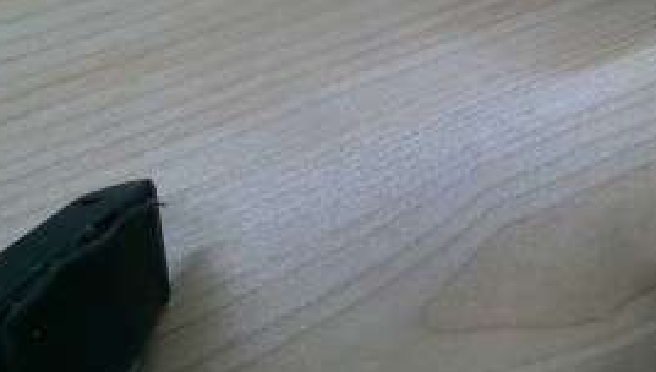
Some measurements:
Along the camera's viewing axis, pixel 561,40 is 11.9 cm out.
The estimated distance from pixel 184,6 to pixel 304,241 is 6.8 cm.
Pixel 184,6 has a depth from the camera of 13.0 cm.
The z-distance from the camera to pixel 69,182 is 11.3 cm.
Looking through the camera, pixel 304,241 is about 10.4 cm away.
The distance between the lens and pixel 480,15 is 12.4 cm.
The distance from the camera to pixel 341,297 comes out to 9.9 cm.
